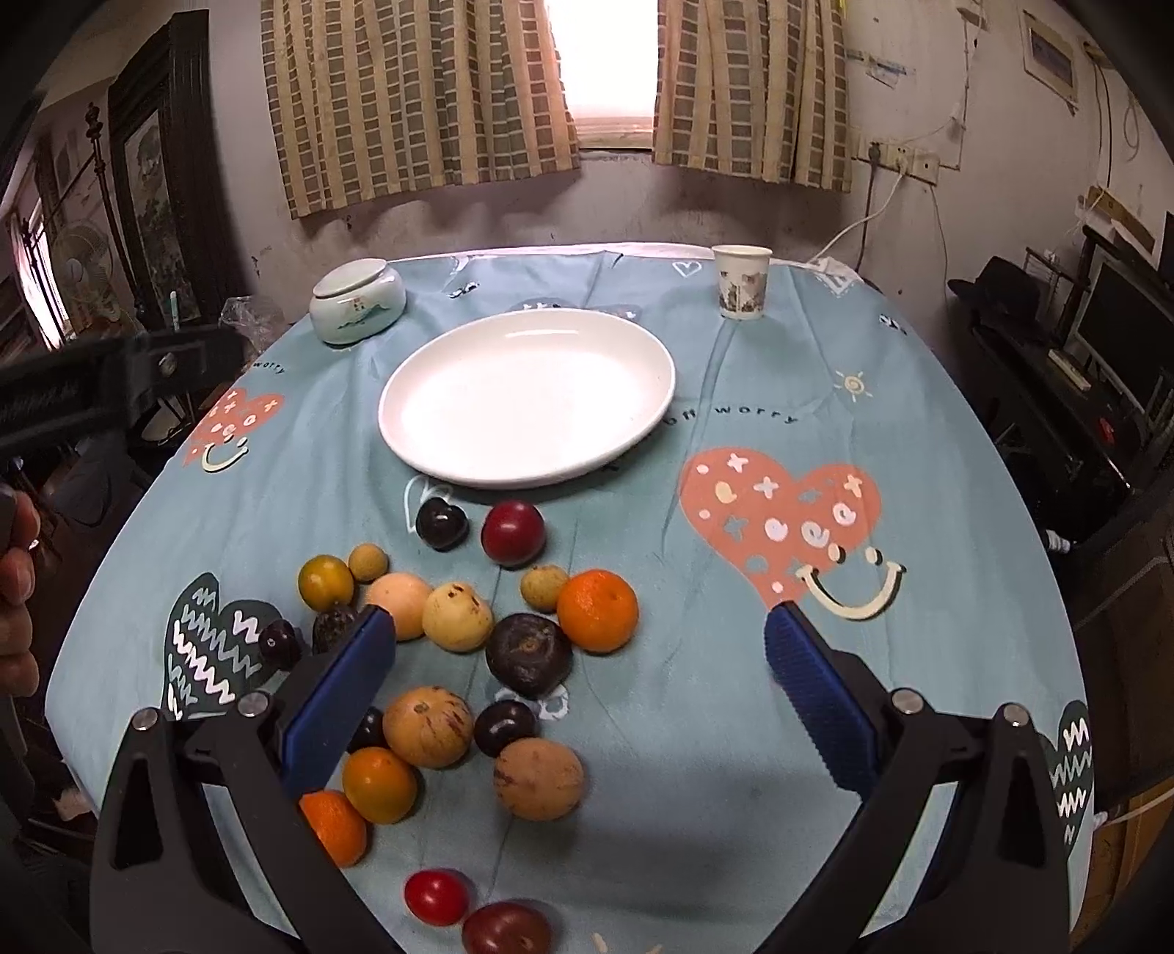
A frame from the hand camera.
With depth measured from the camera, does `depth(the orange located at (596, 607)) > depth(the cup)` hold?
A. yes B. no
B
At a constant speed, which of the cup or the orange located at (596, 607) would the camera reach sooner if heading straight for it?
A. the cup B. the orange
B
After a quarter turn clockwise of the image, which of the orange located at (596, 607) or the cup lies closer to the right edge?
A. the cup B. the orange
A
